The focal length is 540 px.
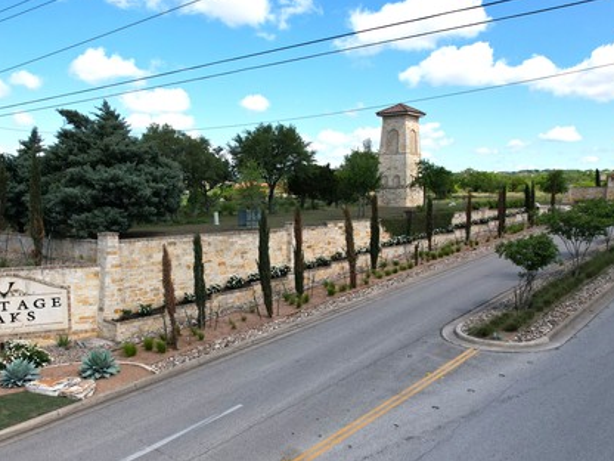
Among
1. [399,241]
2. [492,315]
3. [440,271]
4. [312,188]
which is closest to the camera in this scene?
[492,315]

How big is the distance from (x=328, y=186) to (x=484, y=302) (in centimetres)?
3957

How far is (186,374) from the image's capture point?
1435cm

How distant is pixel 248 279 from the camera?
81.7 feet

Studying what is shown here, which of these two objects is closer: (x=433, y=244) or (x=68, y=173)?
(x=68, y=173)

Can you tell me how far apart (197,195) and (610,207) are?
127 ft

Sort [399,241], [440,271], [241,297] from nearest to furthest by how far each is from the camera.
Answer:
[241,297]
[440,271]
[399,241]

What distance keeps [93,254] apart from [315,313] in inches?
359

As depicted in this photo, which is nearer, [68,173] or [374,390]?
[374,390]

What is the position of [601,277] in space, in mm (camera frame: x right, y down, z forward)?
(11865, 1925, 23061)

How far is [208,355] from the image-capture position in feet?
51.9

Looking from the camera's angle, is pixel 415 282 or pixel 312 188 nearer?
pixel 415 282

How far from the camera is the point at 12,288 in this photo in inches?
722

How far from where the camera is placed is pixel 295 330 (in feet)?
60.6

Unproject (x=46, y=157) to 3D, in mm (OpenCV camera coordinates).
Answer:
(-13044, -3674, 26240)

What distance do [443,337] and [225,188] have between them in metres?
53.8

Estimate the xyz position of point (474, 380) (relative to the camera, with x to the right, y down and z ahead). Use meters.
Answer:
(3.88, 3.50, 12.84)

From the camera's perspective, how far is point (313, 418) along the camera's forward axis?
1076 cm

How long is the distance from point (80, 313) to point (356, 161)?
3435cm

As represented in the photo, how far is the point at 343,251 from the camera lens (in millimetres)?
30516

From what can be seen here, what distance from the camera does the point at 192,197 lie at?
55551 mm

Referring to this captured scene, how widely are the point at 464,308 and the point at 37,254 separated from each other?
54.7 ft

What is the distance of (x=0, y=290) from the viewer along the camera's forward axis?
1814 centimetres
